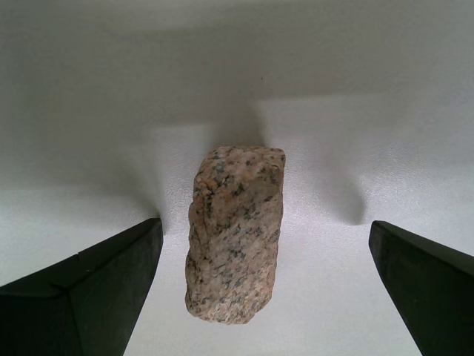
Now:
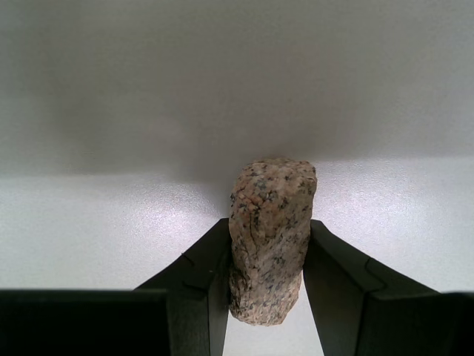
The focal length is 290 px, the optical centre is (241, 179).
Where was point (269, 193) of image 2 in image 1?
[226, 177]
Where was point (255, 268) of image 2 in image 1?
[205, 259]
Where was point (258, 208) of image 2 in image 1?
[212, 192]
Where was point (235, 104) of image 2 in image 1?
[205, 83]
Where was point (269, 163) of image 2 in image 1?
[237, 148]
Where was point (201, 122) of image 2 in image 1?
[168, 101]
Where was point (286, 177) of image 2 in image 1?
[247, 162]
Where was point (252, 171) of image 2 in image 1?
[215, 154]
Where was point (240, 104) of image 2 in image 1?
[210, 83]
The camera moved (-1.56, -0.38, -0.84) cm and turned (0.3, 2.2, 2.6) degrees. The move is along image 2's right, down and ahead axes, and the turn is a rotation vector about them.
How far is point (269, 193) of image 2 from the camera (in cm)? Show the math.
Same point in image 1: (226, 177)
Lens distortion: small
Without the rotation = (226, 177) rotated by (-0.3, -2.2, -2.6) degrees = (215, 179)
Disparity in x = 215 - 269 = -54 px
Pixels from centre = 215 - 241 = -26 px
Depth = (focal length * move right - pixels from centre * move ahead) / disparity = (290 * (-1.56) - (-26) * (-0.84)) / (-54) = (-452.4 - 21.84) / (-54) = -474.24 / (-54) = 8.8 cm
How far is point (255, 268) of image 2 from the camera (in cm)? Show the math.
Same point in image 1: (205, 259)
Lens distortion: small
Without the rotation = (205, 259) rotated by (-0.3, -2.2, -2.6) degrees = (197, 263)
Disparity in x = 197 - 255 = -58 px
Pixels from centre = 197 - 241 = -44 px
Depth = (focal length * move right - pixels from centre * move ahead) / disparity = (290 * (-1.56) - (-44) * (-0.84)) / (-58) = (-452.4 - 36.96) / (-58) = -489.36 / (-58) = 8.4 cm
